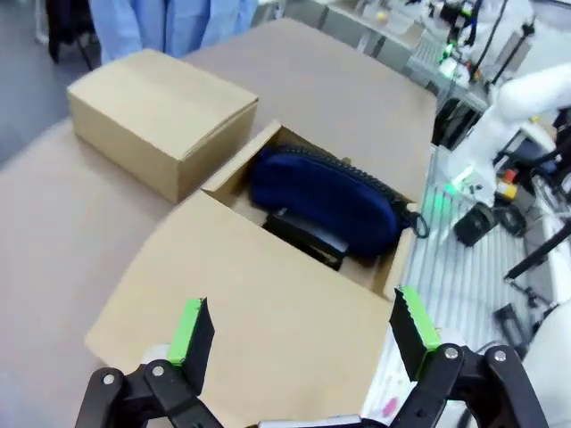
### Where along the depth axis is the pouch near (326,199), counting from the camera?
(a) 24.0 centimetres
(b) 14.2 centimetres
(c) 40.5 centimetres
c

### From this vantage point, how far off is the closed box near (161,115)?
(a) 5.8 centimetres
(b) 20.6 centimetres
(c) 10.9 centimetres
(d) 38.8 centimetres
d

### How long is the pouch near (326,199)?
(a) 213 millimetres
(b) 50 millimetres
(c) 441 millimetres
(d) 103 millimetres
a

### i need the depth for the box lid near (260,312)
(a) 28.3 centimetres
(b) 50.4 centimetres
a

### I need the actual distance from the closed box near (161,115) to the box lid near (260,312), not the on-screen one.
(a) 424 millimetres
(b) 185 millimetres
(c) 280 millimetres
c

